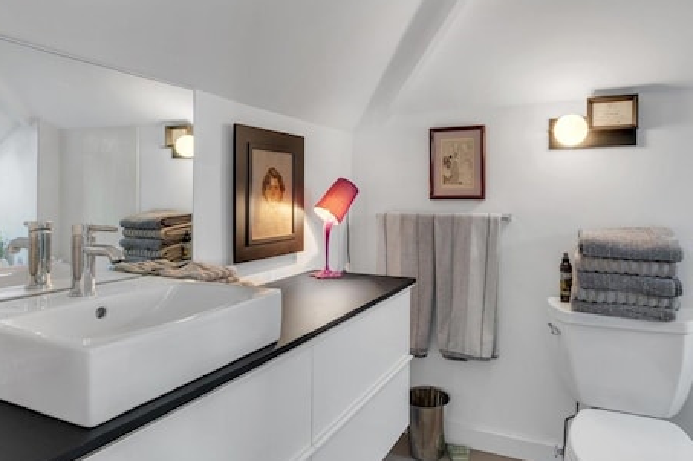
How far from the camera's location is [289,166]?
2002mm

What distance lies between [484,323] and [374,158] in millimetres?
1022

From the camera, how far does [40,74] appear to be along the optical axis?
1.20 meters

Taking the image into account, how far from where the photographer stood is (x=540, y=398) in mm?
2096

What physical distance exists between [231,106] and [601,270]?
1525 mm

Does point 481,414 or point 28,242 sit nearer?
point 28,242

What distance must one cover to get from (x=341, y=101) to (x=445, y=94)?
0.49 meters

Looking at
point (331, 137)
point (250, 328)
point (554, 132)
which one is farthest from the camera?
point (331, 137)

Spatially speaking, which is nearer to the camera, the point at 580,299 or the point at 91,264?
the point at 91,264

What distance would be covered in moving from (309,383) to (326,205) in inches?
36.3

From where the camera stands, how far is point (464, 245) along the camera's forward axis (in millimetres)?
2154

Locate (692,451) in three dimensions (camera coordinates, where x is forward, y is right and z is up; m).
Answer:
(1.36, 1.09, -0.70)

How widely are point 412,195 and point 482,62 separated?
0.77 m

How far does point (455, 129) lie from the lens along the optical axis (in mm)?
2192

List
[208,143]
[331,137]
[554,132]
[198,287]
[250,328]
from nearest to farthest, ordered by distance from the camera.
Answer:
[250,328], [198,287], [208,143], [554,132], [331,137]

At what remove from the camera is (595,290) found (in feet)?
5.52

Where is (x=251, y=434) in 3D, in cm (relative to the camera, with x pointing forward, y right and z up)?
(108, -20, -45)

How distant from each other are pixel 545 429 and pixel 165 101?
2093 millimetres

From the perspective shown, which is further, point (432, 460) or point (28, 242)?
point (432, 460)

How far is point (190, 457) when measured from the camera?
36.6 inches

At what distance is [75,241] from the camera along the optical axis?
1241mm

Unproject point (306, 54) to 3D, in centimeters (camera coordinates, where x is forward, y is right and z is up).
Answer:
(162, -13, 63)

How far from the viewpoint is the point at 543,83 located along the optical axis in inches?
73.8
